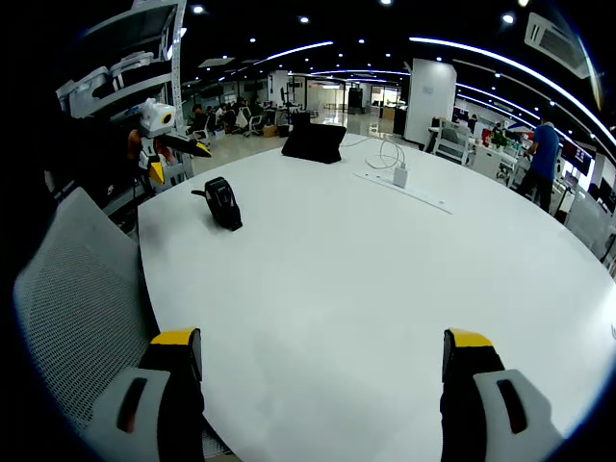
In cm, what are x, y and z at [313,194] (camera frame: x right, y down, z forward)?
(-0.6, -9.7, 47.2)

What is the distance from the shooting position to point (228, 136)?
4726 mm

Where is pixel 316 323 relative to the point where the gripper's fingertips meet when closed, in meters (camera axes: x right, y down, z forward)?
(-0.004, 0.040, 0.098)

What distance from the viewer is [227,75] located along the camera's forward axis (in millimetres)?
4374

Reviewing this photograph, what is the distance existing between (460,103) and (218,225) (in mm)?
6815

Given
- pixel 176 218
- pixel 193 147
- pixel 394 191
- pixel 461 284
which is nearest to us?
pixel 461 284

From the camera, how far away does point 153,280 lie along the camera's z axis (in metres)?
0.260

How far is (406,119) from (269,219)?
564.3 cm

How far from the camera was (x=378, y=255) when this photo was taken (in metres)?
0.314

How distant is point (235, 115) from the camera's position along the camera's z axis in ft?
14.835

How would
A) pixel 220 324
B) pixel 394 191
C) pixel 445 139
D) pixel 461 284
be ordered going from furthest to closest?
pixel 445 139, pixel 394 191, pixel 461 284, pixel 220 324

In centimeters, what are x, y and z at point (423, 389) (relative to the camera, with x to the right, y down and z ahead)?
(11.4, 16.3, 15.0)

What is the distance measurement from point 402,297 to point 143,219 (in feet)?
2.035

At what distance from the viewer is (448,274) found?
0.275 meters

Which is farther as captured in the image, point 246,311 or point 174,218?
point 174,218

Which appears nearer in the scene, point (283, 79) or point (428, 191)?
point (428, 191)

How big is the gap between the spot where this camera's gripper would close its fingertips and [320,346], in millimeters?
96

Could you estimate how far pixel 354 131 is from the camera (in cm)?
441.4

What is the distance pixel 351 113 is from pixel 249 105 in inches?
113.80

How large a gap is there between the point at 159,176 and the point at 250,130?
5.192 meters

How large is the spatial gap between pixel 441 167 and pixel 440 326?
2.439ft

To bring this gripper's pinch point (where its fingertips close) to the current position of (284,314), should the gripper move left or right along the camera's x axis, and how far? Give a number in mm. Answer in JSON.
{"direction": "left", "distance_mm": 42}

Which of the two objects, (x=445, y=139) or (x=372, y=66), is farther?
(x=372, y=66)

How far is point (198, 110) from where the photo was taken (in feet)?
12.738

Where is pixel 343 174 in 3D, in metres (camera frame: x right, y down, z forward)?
(0.079, -0.180, 0.575)

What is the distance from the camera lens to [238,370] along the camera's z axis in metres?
0.173

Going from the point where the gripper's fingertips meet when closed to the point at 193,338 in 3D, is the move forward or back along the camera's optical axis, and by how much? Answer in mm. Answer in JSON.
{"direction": "back", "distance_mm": 39}
